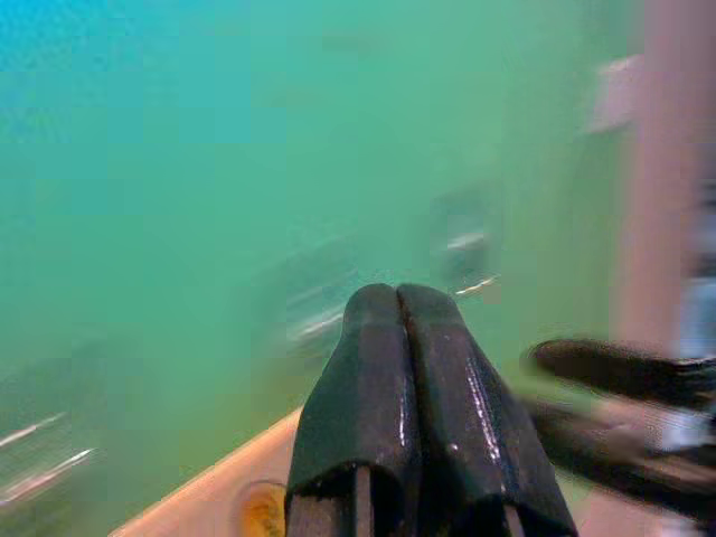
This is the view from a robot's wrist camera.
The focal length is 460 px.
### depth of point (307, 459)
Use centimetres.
6.1 centimetres.

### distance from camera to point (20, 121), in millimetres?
128 millimetres.

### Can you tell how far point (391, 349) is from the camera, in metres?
0.070 metres.

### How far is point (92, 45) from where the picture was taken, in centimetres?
13.6 centimetres.

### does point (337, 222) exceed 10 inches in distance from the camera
No.

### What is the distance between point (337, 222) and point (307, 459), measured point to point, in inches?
5.7 inches.

